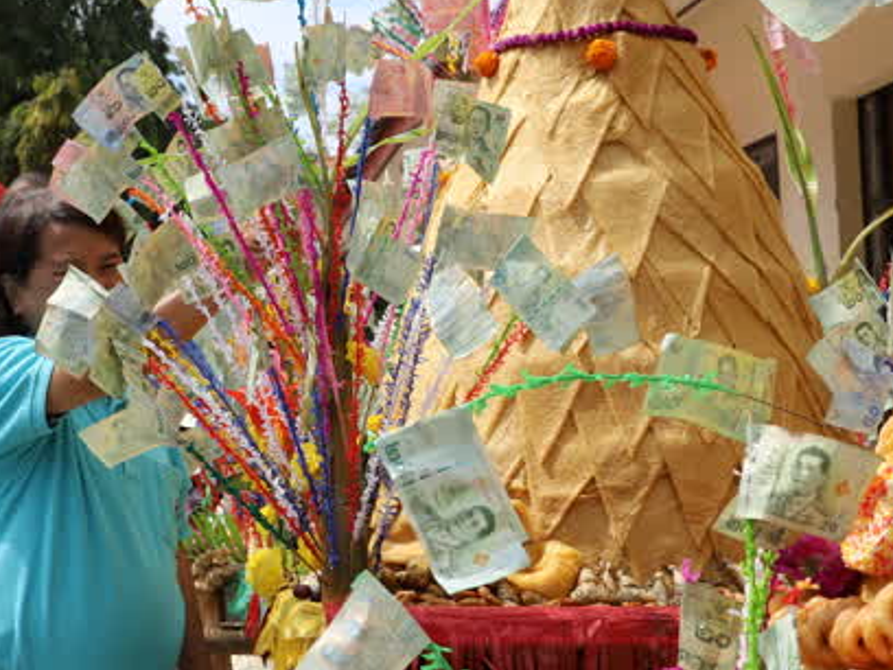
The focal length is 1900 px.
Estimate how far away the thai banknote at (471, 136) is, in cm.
207.6
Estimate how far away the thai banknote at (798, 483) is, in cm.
143.0
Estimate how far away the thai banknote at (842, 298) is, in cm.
198.3
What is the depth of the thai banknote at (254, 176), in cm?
202.7
